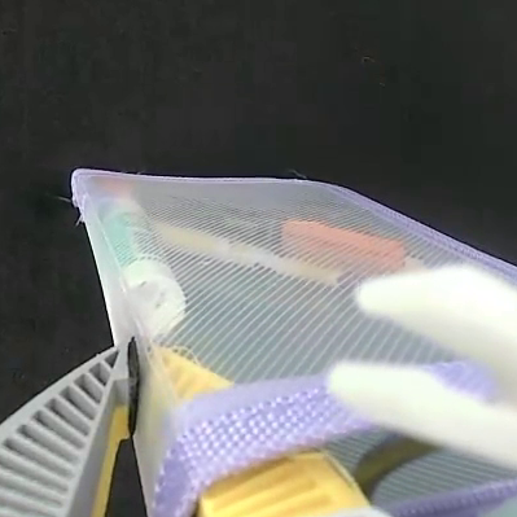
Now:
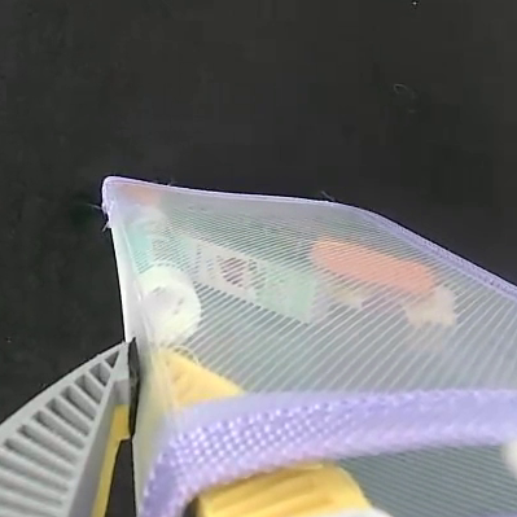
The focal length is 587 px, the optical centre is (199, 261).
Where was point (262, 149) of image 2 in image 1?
[230, 131]
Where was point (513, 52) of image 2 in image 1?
[481, 20]
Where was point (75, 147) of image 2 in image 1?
[40, 137]
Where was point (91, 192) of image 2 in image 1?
[59, 184]
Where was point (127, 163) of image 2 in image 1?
[93, 153]
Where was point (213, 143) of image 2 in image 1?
[179, 127]
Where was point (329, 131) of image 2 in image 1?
[297, 109]
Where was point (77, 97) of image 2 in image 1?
[38, 87]
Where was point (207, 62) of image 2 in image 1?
[170, 45]
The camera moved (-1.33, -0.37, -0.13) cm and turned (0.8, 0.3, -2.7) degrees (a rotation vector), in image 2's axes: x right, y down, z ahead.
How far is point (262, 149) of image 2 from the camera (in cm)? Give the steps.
In image 1: (230, 131)
Lens distortion: small
Without the rotation = (230, 131) rotated by (-0.8, -0.3, 2.7) degrees = (233, 141)
Parallax in x = 233 - 262 = -29 px
Pixels from centre = 233 - 199 = 34 px
Depth = (focal length * move right - pixels from centre * move ahead) / parallax = (587 * (-1.33) - 34 * (-0.13)) / (-29) = (-780.71 - (-4.42)) / (-29) = -776.29 / (-29) = 26.8 cm
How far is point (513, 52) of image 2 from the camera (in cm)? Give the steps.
In image 1: (481, 20)
Lens distortion: small
Without the rotation = (481, 20) rotated by (-0.8, -0.3, 2.7) degrees = (486, 43)
Parallax in x = 486 - 513 = -27 px
Pixels from centre = 486 - 199 = 287 px
Depth = (focal length * move right - pixels from centre * move ahead) / parallax = (587 * (-1.33) - 287 * (-0.13)) / (-27) = (-780.71 - (-37.31)) / (-27) = -743.4 / (-27) = 27.5 cm
